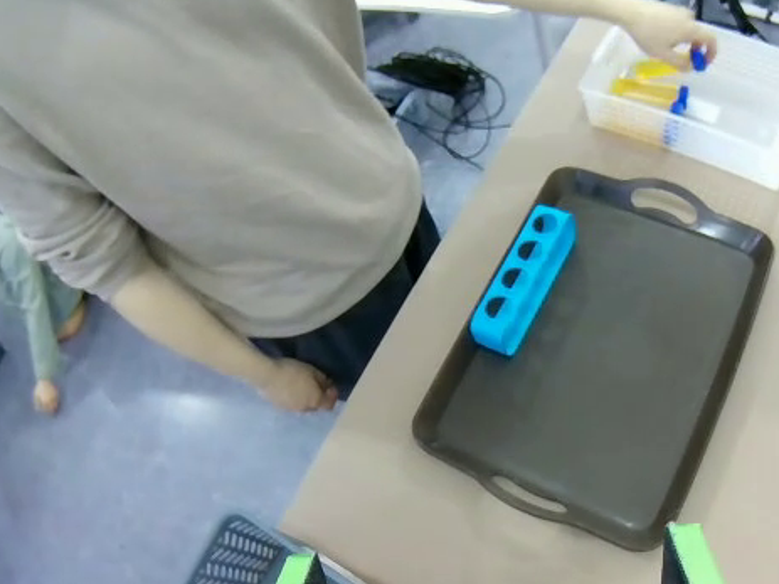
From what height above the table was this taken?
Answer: 0.622 metres.
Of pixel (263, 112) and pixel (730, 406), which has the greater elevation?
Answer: Pixel (263, 112).
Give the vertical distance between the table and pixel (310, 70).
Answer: 0.260 metres.
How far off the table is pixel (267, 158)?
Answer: 0.230 metres.
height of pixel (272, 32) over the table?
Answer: 0.328 metres.
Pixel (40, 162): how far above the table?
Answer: 0.380 metres.
